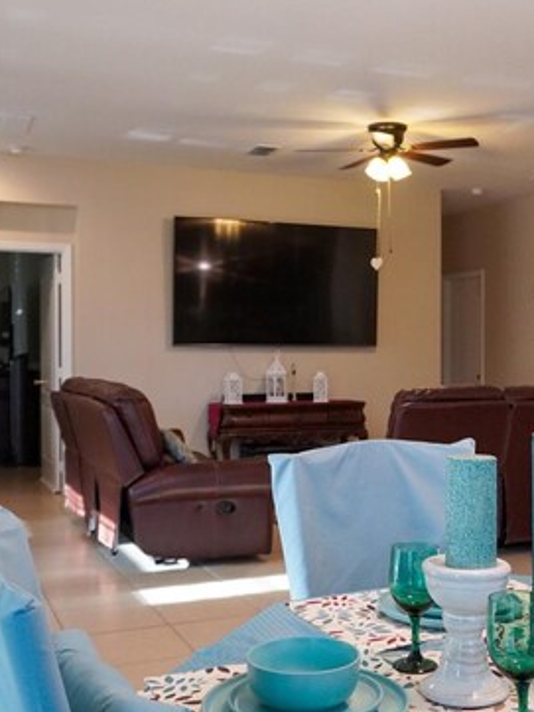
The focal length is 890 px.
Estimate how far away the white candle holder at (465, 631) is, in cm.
116.2
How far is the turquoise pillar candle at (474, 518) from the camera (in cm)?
116.5
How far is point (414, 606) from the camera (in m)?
1.305
